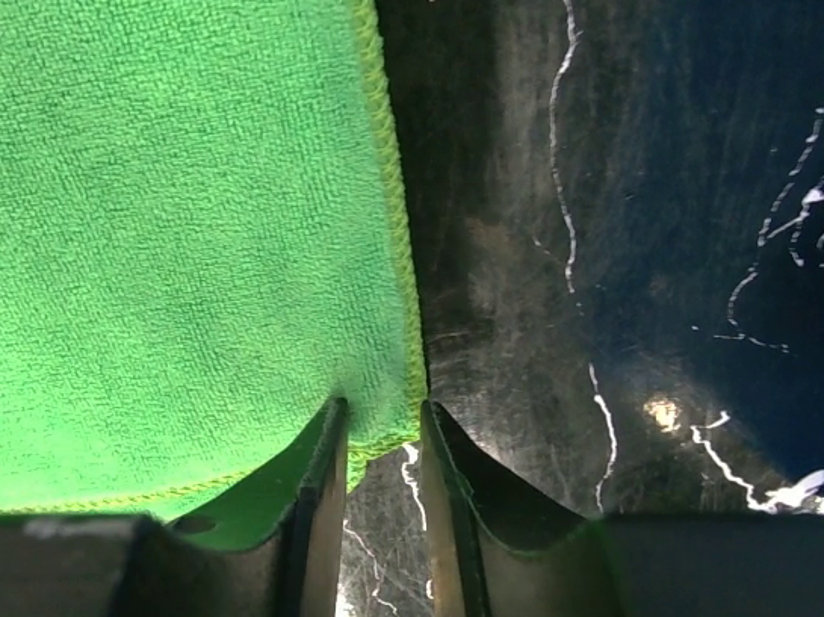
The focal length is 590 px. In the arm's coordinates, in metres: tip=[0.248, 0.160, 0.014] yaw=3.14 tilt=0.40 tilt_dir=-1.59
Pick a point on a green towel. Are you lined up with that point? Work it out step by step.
Green towel: at (157, 253)
Going straight down, the gripper lands at: (383, 416)
Error right in the image ≈ -0.048 m
Error up in the image ≈ 0.045 m
Image right, in the arm's axes = (cos(yaw), sin(yaw)) = (cos(3.14), sin(3.14)) = (-1.000, 0.002)
Image up, in the arm's axes = (-sin(yaw), cos(yaw)) = (-0.002, -1.000)
Move = error right × image right + error up × image up = -0.048 × (-1.000, 0.002) + 0.045 × (-0.002, -1.000) = (0.048, -0.045) m
Goal = tip + move = (0.248, 0.160) + (0.048, -0.045) = (0.296, 0.115) m
Distance to move = √(0.048² + (-0.045)²) = 0.066 m
Lined up (within 0.02 m)? 0.066 ≥ 0.02, so no
